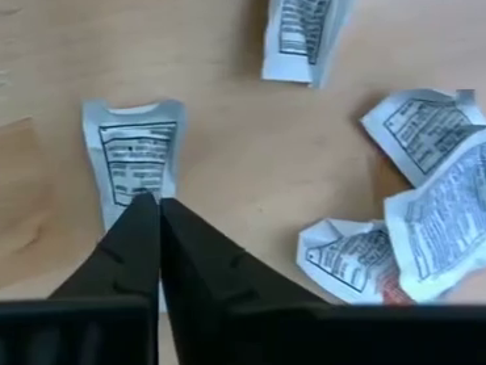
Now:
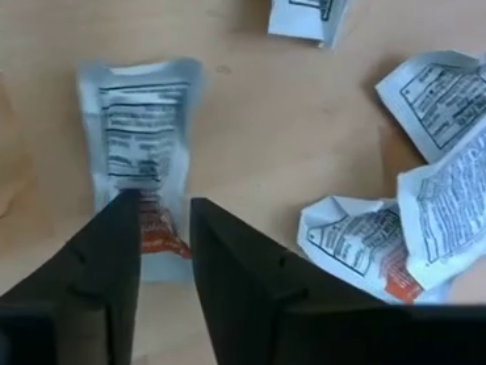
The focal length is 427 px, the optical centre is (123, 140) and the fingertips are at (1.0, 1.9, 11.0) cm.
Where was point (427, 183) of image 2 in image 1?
[413, 205]
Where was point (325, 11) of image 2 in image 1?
[312, 56]
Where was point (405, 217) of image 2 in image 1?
[394, 237]
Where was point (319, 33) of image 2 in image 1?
[308, 76]
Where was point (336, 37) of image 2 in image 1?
[324, 78]
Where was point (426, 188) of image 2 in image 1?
[412, 210]
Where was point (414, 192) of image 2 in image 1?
[401, 214]
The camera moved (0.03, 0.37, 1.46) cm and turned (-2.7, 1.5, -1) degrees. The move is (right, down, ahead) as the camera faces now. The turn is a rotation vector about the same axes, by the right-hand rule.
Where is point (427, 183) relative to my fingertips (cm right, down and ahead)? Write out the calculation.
Match in image 1: (413, 205)
Lens distortion: small
Without the rotation = (413, 205) rotated by (2.7, -1.5, 1) degrees = (394, 188)
Parallax in x = 394 - 427 = -33 px
Pixels from centre = 394 - 123 = 271 px
Depth = (focal length * move right - pixels from centre * move ahead) / parallax = (427 * 0.03 - 271 * 1.46) / (-33) = (12.81 - 395.66) / (-33) = -382.85 / (-33) = 11.6 cm
Right of the camera = (x - centre x) * depth / focal length = (427 - 123) * 11.6 / 427 = 8.3 cm
Down from the camera = (y - centre y) * depth / focal length = (183 - 140) * 11.6 / 427 = 1.2 cm
From the fingertips = (right, down, depth) - fingertips = (8.3, 1.2, 11.6) - (1.0, 1.9, 11.0) = (7.3, -0.7, 0.6) cm
Between the fingers? no
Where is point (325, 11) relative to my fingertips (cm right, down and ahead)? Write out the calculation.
Match in image 1: (312, 56)
Lens distortion: small
Without the rotation = (312, 56) rotated by (2.7, -1.5, 1) degrees = (302, 39)
Parallax in y = 39 - 11 = 28 px
Pixels from centre = 39 - 140 = -101 px
Depth = (focal length * move down - pixels from centre * move ahead) / parallax = (427 * 0.37 - (-101) * 1.46) / 28 = (157.99 - (-147.46)) / 28 = 305.45 / 28 = 10.9 cm
Right of the camera = (x - centre x) * depth / focal length = (325 - 123) * 10.9 / 427 = 5.2 cm
Down from the camera = (y - centre y) * depth / focal length = (11 - 140) * 10.9 / 427 = -3.3 cm
From the fingertips = (right, down, depth) - fingertips = (5.2, -3.3, 10.9) - (1.0, 1.9, 11.0) = (4.2, -5.2, -0.1) cm
Between the fingers? no
